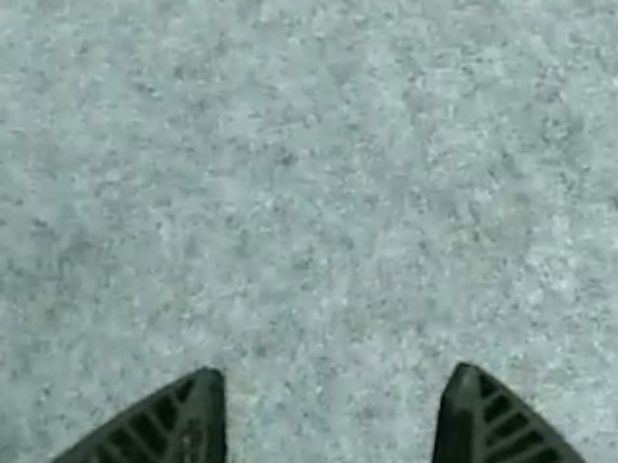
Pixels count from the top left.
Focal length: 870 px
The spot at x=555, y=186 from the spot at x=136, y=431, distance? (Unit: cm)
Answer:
13.2 cm
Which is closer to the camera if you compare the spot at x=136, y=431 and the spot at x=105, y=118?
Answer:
the spot at x=136, y=431
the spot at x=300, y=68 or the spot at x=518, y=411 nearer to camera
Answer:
the spot at x=518, y=411
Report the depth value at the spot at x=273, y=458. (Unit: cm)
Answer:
16.6 cm
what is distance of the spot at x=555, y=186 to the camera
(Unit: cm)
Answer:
20.9 cm
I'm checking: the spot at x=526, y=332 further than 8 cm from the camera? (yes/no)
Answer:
yes
